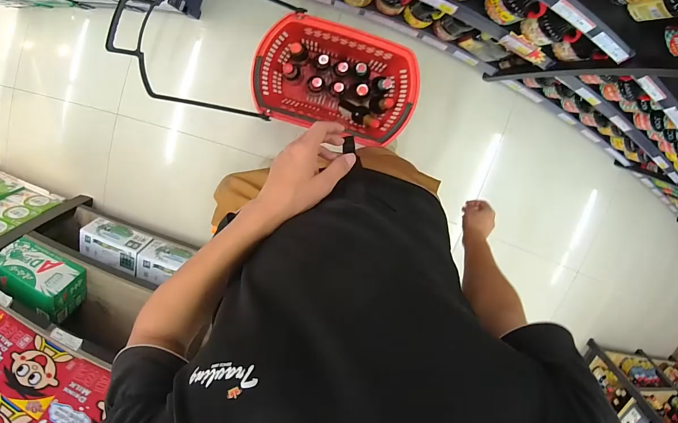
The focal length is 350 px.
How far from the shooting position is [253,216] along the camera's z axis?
39.7 centimetres

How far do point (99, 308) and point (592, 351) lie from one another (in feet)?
7.774

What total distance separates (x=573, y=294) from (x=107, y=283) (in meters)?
2.062

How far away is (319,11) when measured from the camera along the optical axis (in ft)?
3.672

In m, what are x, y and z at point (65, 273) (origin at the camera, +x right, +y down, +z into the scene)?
(-0.816, 0.178, 0.802)

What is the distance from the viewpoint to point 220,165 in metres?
1.310

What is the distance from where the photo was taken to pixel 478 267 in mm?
534

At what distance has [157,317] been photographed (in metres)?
0.335

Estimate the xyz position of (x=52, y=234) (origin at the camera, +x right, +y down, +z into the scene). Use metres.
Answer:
(-1.071, 0.074, 0.988)

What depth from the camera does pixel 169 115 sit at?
1.207 m

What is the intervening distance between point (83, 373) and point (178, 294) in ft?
1.625

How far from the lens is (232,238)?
38.3 centimetres

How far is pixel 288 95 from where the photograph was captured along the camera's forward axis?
1.177 m

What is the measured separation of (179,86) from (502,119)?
1.326 metres

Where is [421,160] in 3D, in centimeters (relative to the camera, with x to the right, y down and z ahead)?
(30.4, -18.8, 126.6)

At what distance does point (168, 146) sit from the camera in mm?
1253
